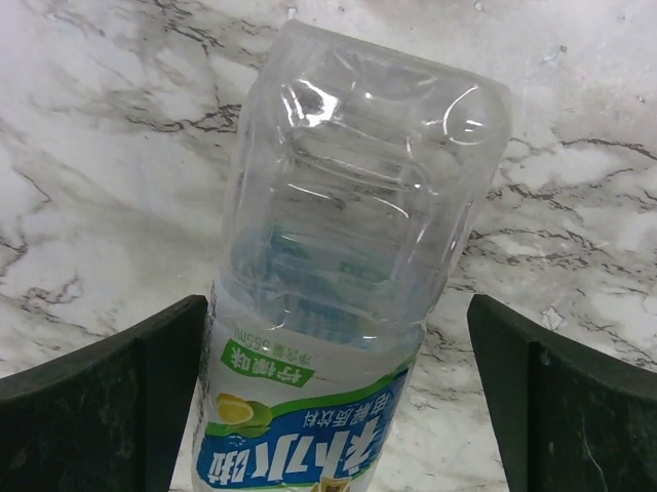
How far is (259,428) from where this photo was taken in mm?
125

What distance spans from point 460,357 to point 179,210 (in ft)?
0.425

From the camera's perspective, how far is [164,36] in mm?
152

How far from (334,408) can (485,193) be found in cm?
9.0

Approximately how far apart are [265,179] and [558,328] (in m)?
0.130

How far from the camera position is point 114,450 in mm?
95

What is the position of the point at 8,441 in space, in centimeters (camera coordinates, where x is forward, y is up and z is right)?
(6.7, -2.9, -4.7)

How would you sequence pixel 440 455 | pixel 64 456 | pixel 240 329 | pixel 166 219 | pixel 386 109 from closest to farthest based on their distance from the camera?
pixel 64 456, pixel 240 329, pixel 386 109, pixel 166 219, pixel 440 455

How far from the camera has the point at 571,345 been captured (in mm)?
94

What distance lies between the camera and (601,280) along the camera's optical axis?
0.162 metres

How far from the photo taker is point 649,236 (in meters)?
0.153

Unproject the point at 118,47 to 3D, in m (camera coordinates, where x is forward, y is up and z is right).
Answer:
(0.156, 0.068, -0.072)

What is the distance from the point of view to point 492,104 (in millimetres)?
144

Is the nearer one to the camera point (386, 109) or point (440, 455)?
point (386, 109)

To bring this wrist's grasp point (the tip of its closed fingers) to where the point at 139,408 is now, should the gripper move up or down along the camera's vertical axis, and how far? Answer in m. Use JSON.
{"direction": "down", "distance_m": 0.018}

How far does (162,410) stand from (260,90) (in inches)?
4.11

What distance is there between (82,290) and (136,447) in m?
0.118

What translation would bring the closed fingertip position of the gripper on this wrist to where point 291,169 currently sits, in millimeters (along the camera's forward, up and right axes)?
(11, 47, -16)

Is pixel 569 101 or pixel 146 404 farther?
pixel 569 101

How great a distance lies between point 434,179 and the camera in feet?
0.509

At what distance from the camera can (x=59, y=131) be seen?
17.2 centimetres

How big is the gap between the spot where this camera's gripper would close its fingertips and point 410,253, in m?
0.036

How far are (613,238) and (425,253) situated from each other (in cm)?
6.9

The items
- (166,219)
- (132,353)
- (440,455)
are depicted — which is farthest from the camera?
(440,455)

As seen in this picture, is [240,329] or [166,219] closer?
[240,329]

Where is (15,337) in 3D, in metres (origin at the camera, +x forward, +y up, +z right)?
(0.217, -0.043, -0.147)

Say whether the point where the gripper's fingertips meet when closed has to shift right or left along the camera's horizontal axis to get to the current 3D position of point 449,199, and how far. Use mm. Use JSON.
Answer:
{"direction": "right", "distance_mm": 41}
